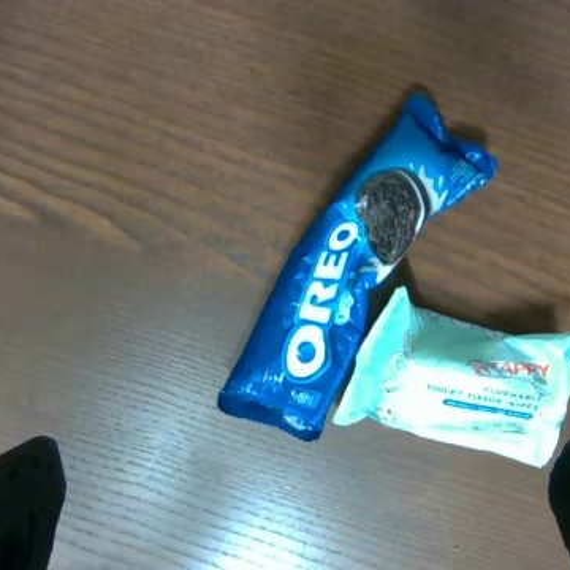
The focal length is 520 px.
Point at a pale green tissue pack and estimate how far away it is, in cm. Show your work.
Location: (456, 382)
Edge pixels: (359, 353), (566, 405)
Size in the image = √((566 − 359)² + (405 − 353)²) = 213 px
Physical size ≈ 11.1 cm
Depth = focal length × physical size / size in the image = 520 × 11.1 / 213 = 27.1 cm
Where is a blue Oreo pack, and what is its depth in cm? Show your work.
Location: (421, 171)
Edge pixels: (254, 420), (447, 131)
Size in the image = √((447 − 254)² + (420 − 131)²) = 348 px
Physical size ≈ 18.7 cm
Depth = focal length × physical size / size in the image = 520 × 18.7 / 348 = 27.9 cm
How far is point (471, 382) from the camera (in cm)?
26.1
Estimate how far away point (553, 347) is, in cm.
26.3
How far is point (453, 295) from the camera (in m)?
0.296
